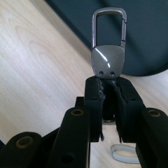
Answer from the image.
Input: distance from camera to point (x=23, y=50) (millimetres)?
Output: Roughly 232 millimetres from the viewpoint.
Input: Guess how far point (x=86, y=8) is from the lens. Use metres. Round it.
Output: About 0.22 metres from the camera.
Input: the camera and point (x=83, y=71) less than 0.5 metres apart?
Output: yep
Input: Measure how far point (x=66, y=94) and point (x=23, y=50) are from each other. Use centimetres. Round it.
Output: Around 9 centimetres, point to point.
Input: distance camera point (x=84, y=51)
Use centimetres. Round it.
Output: Somewhere near 23 centimetres.
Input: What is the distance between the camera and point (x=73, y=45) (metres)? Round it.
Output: Somewhere near 0.23 metres.
